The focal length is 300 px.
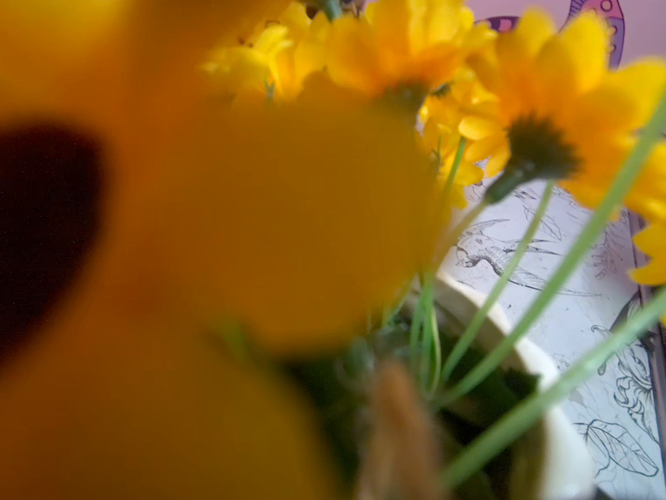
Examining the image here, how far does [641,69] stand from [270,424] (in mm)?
91

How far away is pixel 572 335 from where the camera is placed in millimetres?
249

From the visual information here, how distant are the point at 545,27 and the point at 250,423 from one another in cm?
9.0

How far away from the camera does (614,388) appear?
22.1 cm

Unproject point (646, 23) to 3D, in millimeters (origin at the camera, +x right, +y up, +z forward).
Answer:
(405, 273, 373)

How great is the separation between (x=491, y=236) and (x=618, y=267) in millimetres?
147

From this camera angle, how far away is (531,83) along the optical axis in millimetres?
63

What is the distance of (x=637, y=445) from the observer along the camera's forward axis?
19.6cm

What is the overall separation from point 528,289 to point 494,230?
76 mm

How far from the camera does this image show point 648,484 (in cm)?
18.2

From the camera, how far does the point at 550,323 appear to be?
25.4 cm

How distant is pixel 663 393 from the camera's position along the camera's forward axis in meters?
0.225

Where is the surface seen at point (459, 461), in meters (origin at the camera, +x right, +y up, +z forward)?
(0.024, -0.038, 0.056)

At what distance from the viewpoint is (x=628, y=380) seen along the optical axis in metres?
0.229

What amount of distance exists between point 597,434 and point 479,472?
21.9 centimetres

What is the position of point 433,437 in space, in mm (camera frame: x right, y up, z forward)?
(19, -34, 57)

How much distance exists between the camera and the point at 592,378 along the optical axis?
225 millimetres

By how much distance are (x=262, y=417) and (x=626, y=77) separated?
8.8cm
